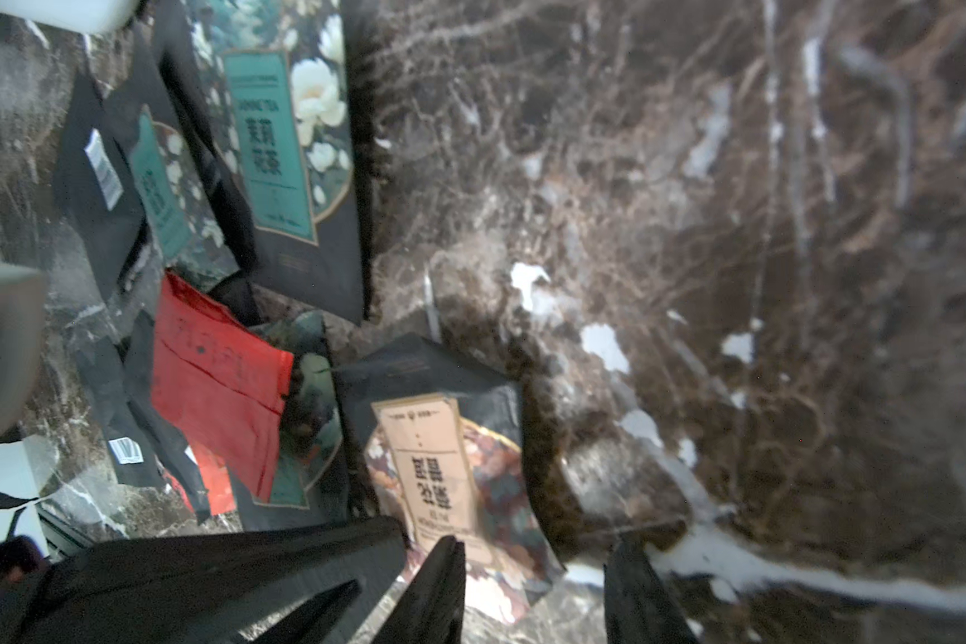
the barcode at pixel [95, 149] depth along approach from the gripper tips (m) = 0.144
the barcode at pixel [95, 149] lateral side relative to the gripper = left
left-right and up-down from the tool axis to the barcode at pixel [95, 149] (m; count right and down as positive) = (-0.222, -0.081)
